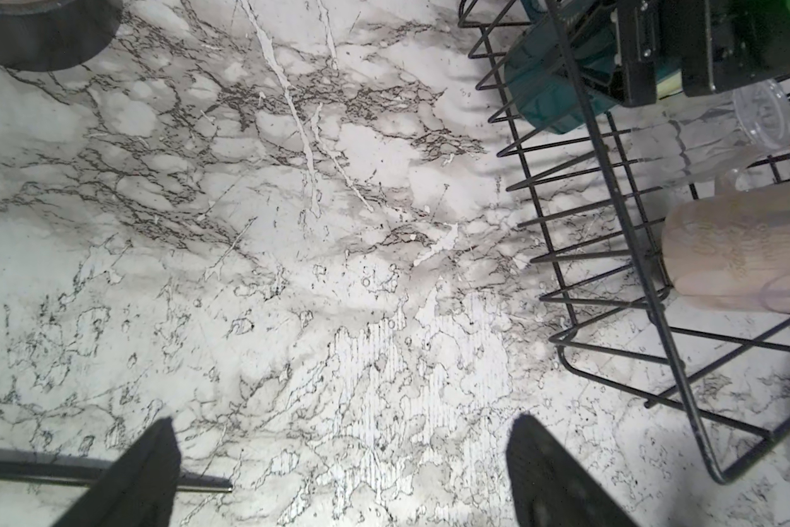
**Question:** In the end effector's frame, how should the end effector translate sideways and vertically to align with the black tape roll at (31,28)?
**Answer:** 149 millimeters to the left; 66 millimeters up

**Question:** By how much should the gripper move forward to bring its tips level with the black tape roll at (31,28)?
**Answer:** 161 millimeters

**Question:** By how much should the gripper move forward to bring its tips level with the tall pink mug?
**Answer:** 174 millimeters

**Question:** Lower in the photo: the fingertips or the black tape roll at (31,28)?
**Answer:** the fingertips

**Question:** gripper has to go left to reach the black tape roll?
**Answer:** yep

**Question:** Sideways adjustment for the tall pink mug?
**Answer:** 296 millimeters to the right

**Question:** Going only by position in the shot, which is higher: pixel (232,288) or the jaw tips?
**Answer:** pixel (232,288)

